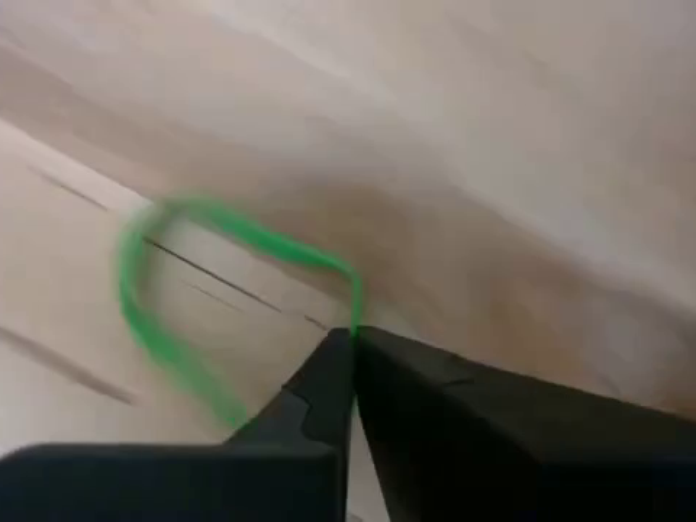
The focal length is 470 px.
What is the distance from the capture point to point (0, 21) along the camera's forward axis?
10.0cm

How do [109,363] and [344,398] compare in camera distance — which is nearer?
[344,398]

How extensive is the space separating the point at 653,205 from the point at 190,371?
11.4 centimetres

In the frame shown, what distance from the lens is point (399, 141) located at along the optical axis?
10.8cm

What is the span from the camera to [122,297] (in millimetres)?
108

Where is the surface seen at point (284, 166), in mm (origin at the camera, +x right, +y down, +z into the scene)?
(-15, -22, 107)

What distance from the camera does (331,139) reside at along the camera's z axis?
107 millimetres

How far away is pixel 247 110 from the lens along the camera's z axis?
105 millimetres

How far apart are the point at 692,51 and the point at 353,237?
0.276 feet

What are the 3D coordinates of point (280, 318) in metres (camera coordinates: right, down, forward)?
(-0.016, 0.014, 0.110)

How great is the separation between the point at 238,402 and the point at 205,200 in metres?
0.049

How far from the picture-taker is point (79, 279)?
107mm

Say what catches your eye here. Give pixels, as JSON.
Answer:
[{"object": "green rubber band", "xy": [161, 292]}]

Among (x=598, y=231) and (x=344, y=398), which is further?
(x=598, y=231)

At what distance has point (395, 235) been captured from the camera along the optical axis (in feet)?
0.360

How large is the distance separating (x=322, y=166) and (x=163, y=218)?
3.9 cm

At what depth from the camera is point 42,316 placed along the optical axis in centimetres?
10.7
